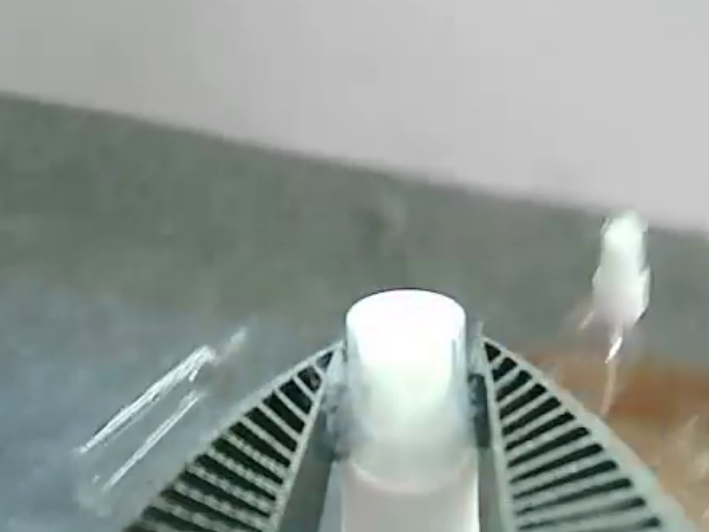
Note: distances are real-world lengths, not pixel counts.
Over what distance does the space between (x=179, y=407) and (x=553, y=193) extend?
300 mm

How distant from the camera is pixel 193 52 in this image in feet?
1.61

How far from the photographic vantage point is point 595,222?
53.3cm

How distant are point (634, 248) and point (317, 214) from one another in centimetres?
25.1

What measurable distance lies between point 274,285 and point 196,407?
97mm

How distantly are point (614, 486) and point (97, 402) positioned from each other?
0.35 metres

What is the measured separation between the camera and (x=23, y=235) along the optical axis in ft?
1.52

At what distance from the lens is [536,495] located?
0.09 m

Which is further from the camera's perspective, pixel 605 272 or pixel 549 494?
pixel 605 272

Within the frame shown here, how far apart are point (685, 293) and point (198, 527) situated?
47.4cm

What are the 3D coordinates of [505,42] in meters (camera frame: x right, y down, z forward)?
(0.094, -0.139, 0.450)

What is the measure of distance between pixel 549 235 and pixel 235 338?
0.780ft

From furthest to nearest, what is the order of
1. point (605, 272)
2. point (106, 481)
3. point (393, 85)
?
point (393, 85)
point (106, 481)
point (605, 272)

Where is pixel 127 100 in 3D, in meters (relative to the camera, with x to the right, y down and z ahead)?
(-0.162, -0.118, 0.525)

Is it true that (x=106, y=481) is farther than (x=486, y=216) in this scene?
No

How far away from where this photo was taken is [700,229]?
0.52 m

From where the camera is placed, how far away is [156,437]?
1.236 ft

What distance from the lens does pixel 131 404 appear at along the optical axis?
38.9cm

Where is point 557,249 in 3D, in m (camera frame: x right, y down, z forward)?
(0.143, -0.011, 0.508)

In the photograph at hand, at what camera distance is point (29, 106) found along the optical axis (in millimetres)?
552

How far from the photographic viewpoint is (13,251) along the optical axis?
454 mm

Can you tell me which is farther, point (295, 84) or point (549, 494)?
point (295, 84)

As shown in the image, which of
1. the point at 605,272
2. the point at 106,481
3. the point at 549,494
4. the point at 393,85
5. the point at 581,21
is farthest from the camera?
the point at 393,85
